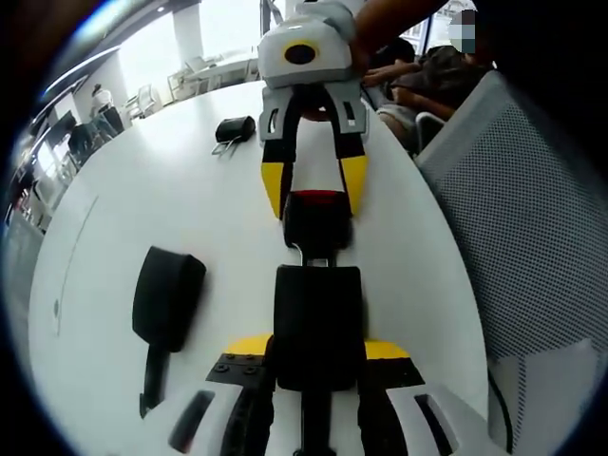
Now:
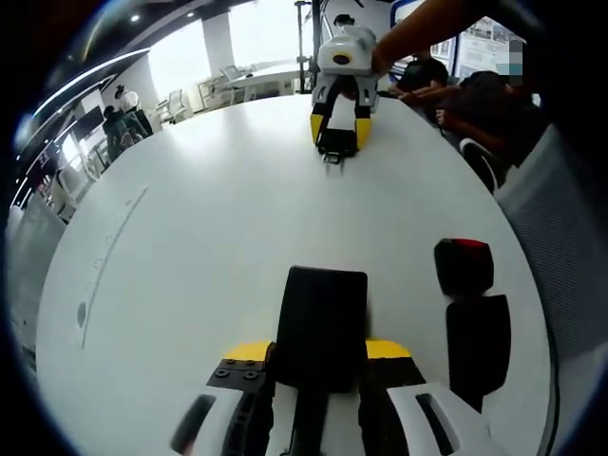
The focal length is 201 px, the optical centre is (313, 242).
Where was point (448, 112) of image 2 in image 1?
[404, 89]
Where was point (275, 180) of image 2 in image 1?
[178, 172]
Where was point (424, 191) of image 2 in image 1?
[308, 162]
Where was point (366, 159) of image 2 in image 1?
[260, 139]
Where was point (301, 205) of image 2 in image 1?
[187, 192]
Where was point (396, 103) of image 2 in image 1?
hidden
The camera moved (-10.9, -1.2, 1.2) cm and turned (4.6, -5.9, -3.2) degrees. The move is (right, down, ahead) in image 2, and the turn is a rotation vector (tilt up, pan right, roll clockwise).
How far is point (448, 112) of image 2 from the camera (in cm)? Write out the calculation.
Same point in image 1: (404, 89)
Lens distortion: too large to triangulate
Estimated depth ~ 59.0 cm
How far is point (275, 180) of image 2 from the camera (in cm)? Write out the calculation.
Same point in image 1: (178, 172)
Lens distortion: too large to triangulate
Estimated depth ~ 22.7 cm
